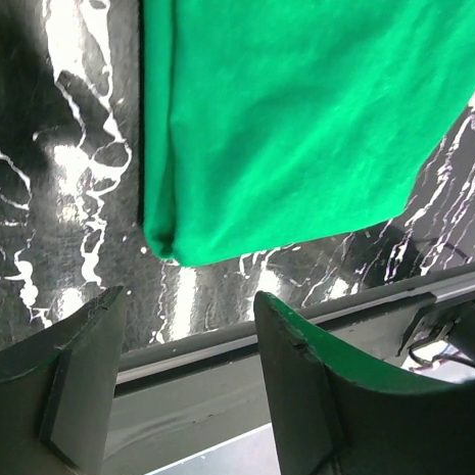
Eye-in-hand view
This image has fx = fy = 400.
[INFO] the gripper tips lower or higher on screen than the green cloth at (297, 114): lower
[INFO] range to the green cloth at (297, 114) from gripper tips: 10.9 cm
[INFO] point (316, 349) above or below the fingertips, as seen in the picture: below
